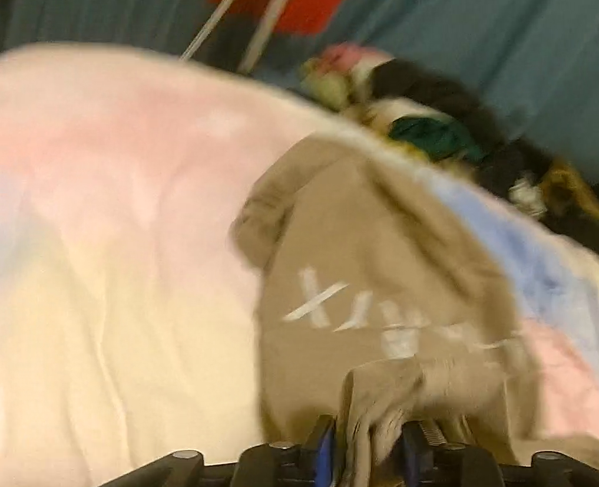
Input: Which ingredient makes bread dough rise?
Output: Yeast
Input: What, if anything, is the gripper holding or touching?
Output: It is gripping a bunched-up part of the tan garment.
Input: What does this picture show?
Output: A dark gripper pinches a tan piece of clothing with white lettering on pastel bedding.
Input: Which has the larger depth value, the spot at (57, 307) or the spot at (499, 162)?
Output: The spot at (499, 162)
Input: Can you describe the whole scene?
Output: A tan garment with white lettering lies on soft bedding in pastel pink, yellow and blue, with part of it bunched up near a dark gripper. Behind the bedding is a pile of mixed items in dark, green, pink and yellow colours. A blue-green curtain-like backdrop and something red are at the top.
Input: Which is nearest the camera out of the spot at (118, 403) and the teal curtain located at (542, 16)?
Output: The spot at (118, 403)
